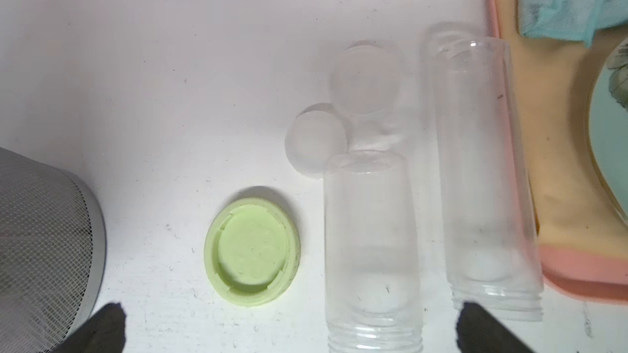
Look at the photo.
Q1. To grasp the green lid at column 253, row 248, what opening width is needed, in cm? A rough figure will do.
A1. The green lid at column 253, row 248: about 8 centimetres.

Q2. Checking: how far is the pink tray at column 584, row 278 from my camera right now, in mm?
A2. Close to 234 millimetres.

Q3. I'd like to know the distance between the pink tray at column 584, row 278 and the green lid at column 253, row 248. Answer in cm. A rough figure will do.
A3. About 24 centimetres, straight-line.

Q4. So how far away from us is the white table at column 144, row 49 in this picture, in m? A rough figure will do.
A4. Close to 0.38 metres.

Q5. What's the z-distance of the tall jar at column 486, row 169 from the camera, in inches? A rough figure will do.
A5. Roughly 11 inches.

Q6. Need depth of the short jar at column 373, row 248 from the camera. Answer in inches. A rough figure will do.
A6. About 11 inches.

